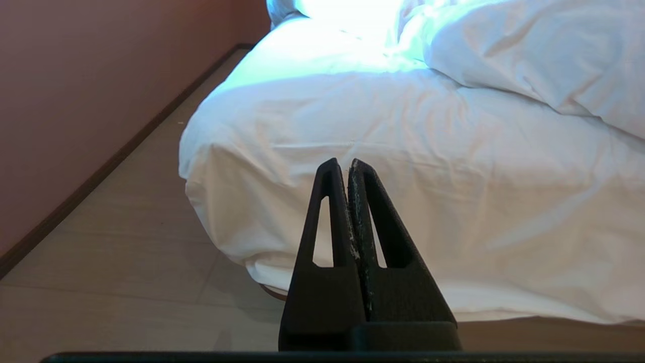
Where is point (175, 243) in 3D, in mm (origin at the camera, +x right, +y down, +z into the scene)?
(-452, 183, 1002)

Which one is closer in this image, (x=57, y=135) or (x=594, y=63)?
(x=594, y=63)

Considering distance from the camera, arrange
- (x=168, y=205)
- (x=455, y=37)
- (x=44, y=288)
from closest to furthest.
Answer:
(x=455, y=37), (x=44, y=288), (x=168, y=205)

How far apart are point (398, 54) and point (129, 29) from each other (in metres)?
1.285

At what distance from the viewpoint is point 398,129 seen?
0.409 m

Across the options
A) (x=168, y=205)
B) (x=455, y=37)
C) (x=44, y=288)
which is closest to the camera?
(x=455, y=37)

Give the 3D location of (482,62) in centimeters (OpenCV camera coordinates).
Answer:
(22.3, -16.8, 45.4)

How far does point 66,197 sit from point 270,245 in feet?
3.280

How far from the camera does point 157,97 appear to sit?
1564 millimetres

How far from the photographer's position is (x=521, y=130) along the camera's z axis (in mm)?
403

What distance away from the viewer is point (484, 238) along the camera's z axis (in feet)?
1.404

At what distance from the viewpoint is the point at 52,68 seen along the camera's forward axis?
1.020 meters

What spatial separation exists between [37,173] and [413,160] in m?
1.148

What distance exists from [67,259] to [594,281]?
1.232 metres

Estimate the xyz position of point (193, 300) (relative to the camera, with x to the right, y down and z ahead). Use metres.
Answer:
(-0.336, 0.303, 0.849)

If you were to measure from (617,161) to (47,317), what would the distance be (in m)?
1.182

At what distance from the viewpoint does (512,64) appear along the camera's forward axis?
1.459 feet

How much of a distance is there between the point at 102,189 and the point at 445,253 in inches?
48.70

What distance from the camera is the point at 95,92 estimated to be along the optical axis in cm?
119.4

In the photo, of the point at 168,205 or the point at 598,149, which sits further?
the point at 168,205

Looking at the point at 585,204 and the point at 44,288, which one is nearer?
the point at 585,204

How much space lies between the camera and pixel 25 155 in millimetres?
957

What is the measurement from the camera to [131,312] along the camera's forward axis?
830 mm
